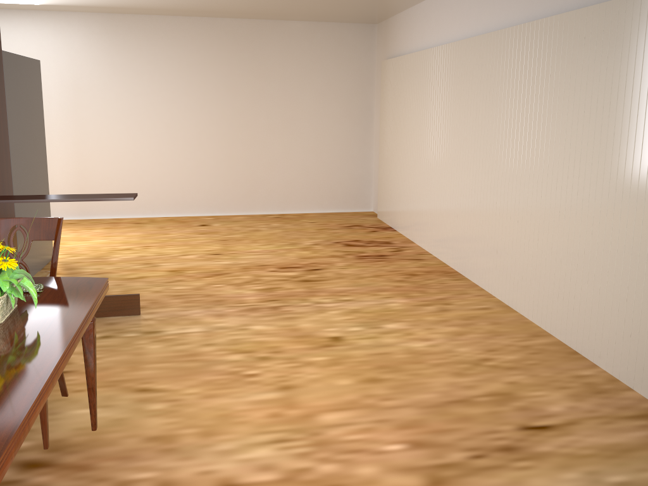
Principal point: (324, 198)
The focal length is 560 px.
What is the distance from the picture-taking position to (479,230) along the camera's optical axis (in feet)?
14.5

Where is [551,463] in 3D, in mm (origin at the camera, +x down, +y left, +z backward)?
(1052, -902, -2218)

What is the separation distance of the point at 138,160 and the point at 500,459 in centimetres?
576

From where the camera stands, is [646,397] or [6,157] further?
[6,157]

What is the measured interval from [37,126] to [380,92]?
403cm

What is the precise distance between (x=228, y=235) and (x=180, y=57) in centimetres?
236

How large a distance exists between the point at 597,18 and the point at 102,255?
4429 mm

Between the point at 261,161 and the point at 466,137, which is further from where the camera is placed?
the point at 261,161

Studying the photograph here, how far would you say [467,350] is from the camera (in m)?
3.25

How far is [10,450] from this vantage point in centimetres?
105

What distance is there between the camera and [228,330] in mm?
3497

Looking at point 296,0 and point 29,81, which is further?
point 296,0

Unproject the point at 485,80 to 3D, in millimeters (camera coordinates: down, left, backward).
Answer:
(-896, -1228, -4264)

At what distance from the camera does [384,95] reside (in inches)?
266

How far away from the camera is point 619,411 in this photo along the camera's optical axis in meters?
2.61

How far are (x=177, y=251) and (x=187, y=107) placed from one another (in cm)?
227

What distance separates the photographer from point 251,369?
2.99 metres

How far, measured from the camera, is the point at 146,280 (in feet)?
14.7

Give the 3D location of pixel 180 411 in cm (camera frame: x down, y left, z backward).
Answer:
(98, 66, -257)

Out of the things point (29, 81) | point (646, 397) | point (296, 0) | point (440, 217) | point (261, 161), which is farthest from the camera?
point (261, 161)

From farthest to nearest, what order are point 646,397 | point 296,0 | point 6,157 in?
1. point 296,0
2. point 6,157
3. point 646,397

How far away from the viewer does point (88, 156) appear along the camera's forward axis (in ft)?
22.3

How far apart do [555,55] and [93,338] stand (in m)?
2.96
